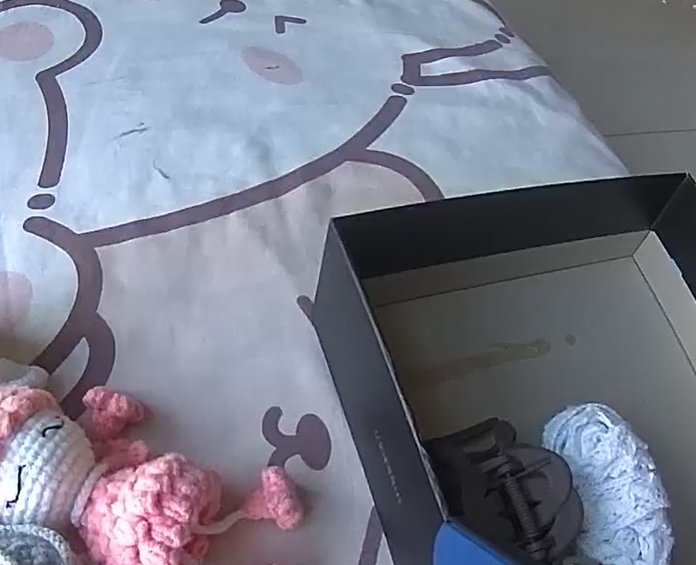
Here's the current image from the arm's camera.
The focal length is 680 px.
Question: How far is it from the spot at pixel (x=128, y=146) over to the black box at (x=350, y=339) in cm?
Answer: 18.5 centimetres

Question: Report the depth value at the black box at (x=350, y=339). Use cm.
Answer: 25.6 centimetres

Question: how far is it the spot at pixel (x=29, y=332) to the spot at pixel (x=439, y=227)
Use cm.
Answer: 18.6 centimetres

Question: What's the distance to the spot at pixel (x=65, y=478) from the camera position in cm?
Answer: 20.6 centimetres

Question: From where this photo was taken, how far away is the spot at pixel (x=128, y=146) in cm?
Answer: 35.6 centimetres

